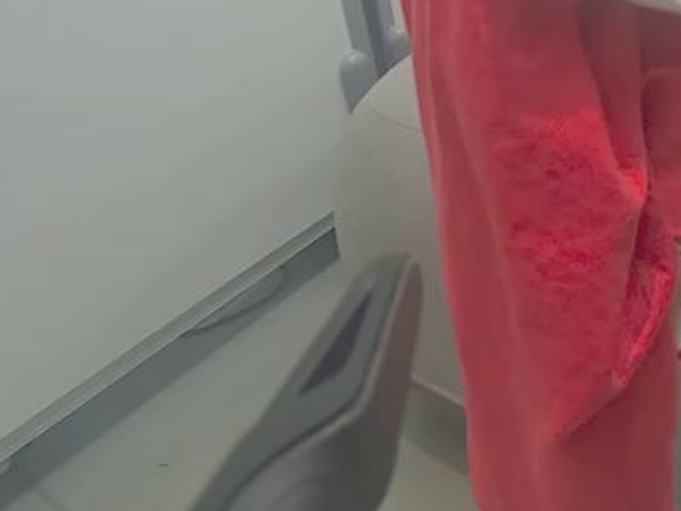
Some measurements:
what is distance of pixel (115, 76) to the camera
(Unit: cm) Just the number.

77.6

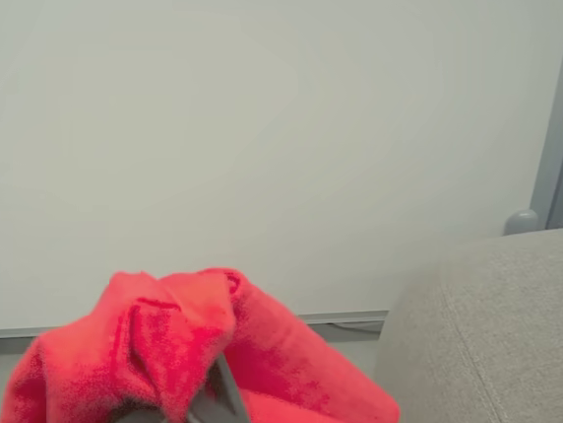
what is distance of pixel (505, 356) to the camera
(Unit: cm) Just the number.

35.7

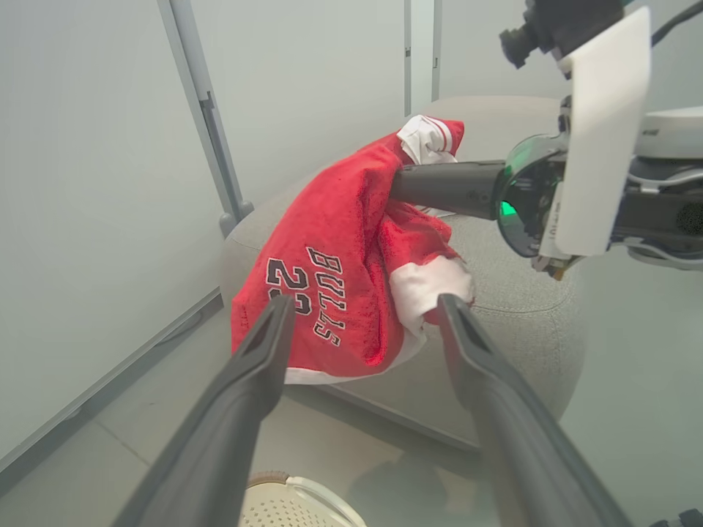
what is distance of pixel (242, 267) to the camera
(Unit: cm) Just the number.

58.3

